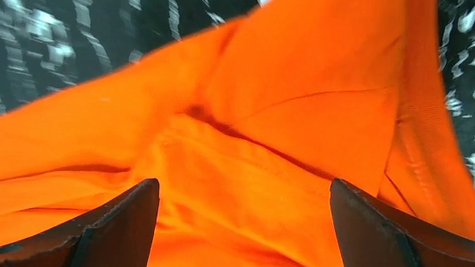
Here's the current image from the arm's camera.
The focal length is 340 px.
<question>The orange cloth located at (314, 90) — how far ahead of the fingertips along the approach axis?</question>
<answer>0.079 meters along the approach axis.</answer>
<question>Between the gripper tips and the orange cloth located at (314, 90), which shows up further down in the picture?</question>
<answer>In the picture, the gripper tips appear further down.</answer>
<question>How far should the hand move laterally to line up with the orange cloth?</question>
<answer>From here, 0.043 meters right.</answer>
